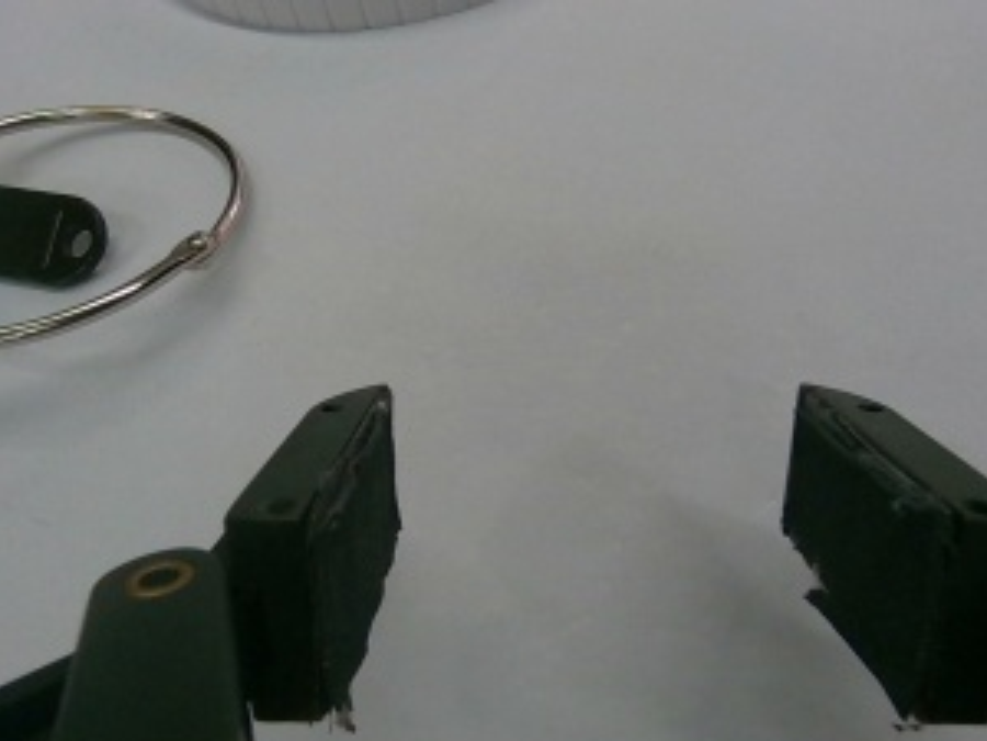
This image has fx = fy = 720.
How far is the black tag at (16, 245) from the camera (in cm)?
17.6
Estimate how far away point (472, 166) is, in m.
0.173
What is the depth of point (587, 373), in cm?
14.1
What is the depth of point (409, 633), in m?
0.118
